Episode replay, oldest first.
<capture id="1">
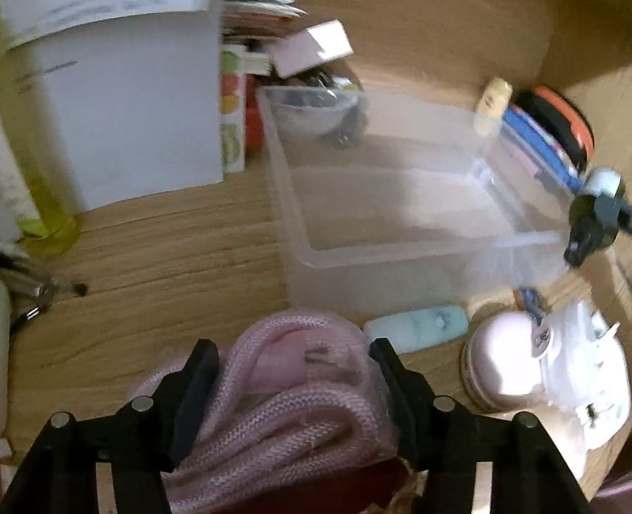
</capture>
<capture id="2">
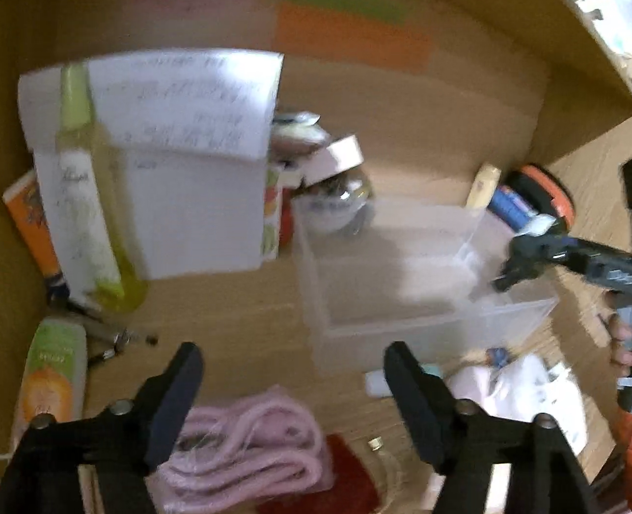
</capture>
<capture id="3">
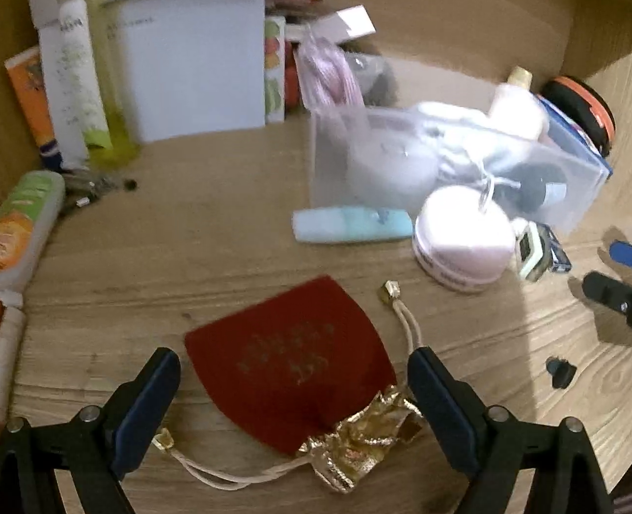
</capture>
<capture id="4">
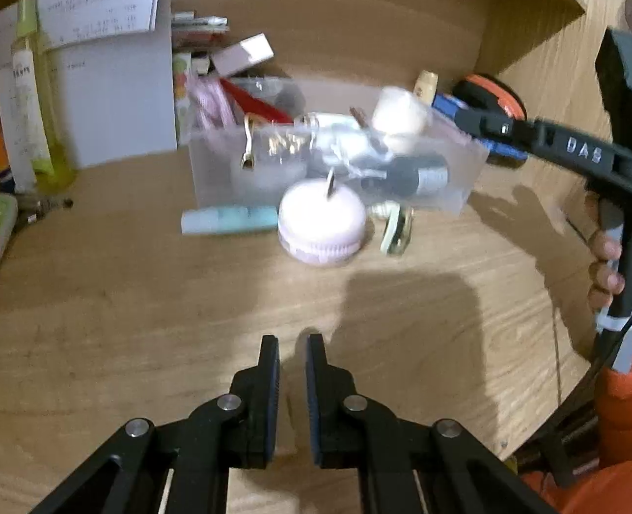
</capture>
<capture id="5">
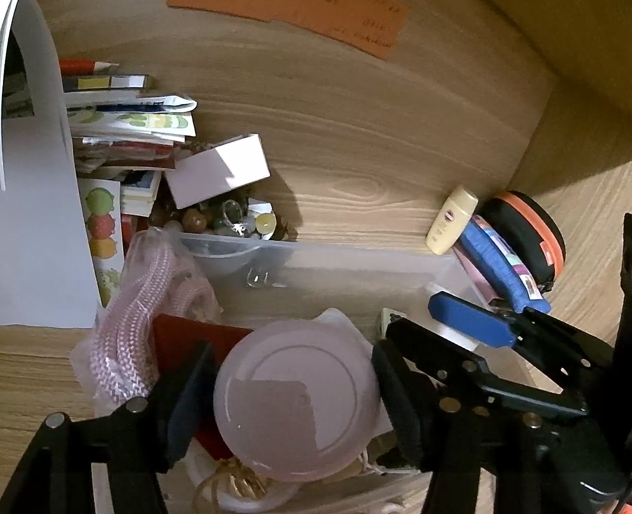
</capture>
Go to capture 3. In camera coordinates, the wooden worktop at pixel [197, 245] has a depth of 0.164 m.
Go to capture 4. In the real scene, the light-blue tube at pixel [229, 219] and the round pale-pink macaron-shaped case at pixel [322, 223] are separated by 0.069 m, point to point.
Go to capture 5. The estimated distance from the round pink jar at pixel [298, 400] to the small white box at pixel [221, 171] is 0.165 m.
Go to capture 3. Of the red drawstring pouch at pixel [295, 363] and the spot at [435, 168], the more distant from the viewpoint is the spot at [435, 168].
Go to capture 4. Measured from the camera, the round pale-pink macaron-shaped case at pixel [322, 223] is 0.186 m away.
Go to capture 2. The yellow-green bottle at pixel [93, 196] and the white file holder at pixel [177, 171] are 0.075 m apart.
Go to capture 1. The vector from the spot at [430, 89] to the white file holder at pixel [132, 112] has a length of 0.382 m.
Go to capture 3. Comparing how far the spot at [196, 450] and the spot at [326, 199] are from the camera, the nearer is the spot at [196, 450].
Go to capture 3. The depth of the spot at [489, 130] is 0.141 m.
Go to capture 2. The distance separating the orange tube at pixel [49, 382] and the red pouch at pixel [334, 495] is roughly 0.217 m.
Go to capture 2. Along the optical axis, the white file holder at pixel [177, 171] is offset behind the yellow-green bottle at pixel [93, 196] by 0.057 m.
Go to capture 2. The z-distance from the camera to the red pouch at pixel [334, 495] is 0.148 m.
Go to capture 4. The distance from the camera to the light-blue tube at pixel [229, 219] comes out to 0.207 m.
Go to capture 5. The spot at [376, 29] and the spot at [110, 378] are 0.319 m apart.
